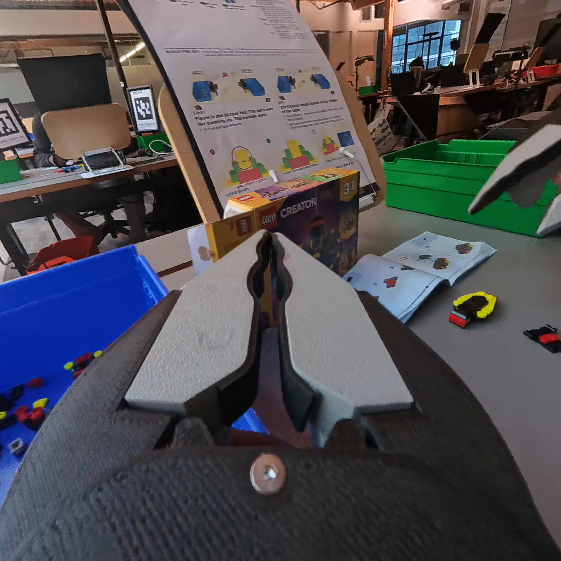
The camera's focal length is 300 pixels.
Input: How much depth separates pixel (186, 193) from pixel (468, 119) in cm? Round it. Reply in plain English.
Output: That's about 132 centimeters.
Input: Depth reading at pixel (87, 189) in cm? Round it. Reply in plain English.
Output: Close to 151 centimeters.
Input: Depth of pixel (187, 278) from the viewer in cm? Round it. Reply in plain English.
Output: About 45 centimeters from the camera.
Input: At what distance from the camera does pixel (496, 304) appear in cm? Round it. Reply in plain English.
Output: Roughly 34 centimeters.
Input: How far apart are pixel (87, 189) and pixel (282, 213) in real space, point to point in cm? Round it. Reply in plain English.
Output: roughly 164 centimeters
